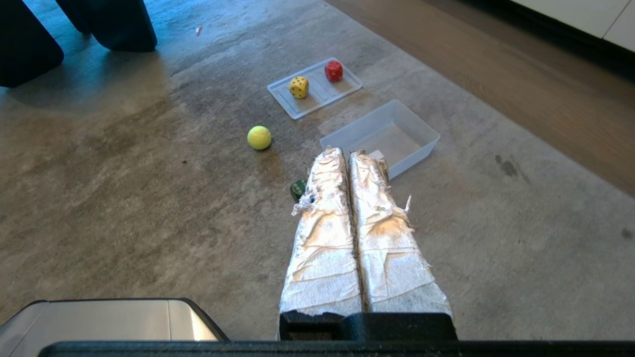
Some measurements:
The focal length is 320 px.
1. Between point (386, 126) and point (531, 334), what's closest to the camera?
point (531, 334)
2. What depth would a depth sensor at the camera report for point (198, 259), in cm? Leave out the unit.
74.7
3. How far apart are point (273, 104) and point (386, 126) in real space, point to point, in cm? Leave out the unit.
36.2
4. If you measured straight from point (198, 259) to point (69, 67) with a ruler, what would you get, in cm? Leave out the unit.
101.2
5. Distance of point (273, 104) from the lens, in cm? Leave out the unit.
101.6
